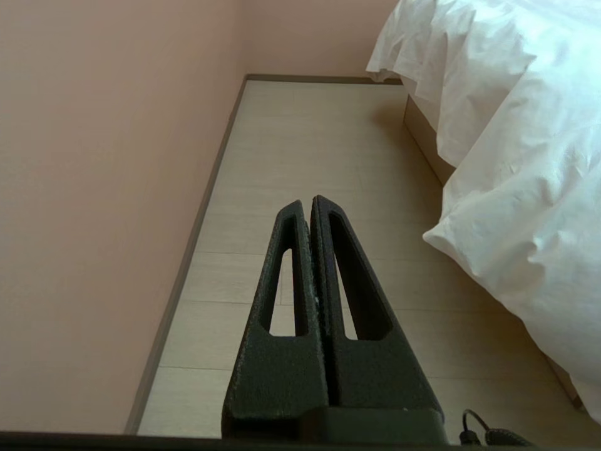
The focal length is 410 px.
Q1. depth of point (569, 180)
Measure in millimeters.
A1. Approximately 550 millimeters

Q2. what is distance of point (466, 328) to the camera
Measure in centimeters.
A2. Approximately 104.7 centimeters

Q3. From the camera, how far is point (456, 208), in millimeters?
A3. Approximately 650 millimeters

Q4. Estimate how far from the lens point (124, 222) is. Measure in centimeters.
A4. Approximately 69.2 centimeters

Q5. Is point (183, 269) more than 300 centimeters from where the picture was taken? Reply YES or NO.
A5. NO

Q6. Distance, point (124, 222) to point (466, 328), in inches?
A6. Approximately 33.3 inches

